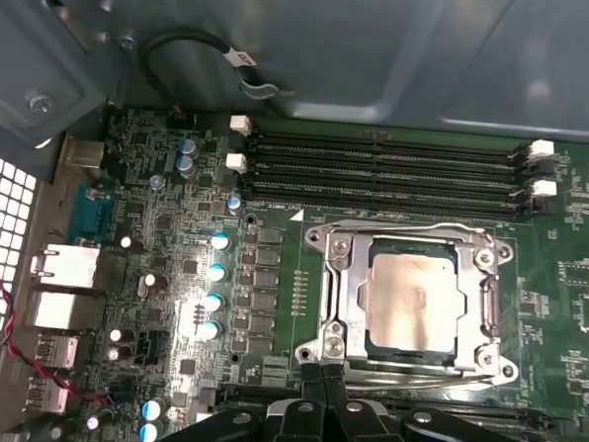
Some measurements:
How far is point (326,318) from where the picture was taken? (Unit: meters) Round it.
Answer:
Depth: 0.18m.
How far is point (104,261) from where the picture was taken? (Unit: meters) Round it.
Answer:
Depth: 0.17m.
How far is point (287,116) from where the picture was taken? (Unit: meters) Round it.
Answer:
Depth: 0.21m.
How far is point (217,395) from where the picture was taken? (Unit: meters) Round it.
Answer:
Depth: 0.16m.
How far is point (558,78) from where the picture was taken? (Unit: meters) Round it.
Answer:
Depth: 0.16m.
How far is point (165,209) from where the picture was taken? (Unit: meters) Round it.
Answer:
Depth: 0.20m.
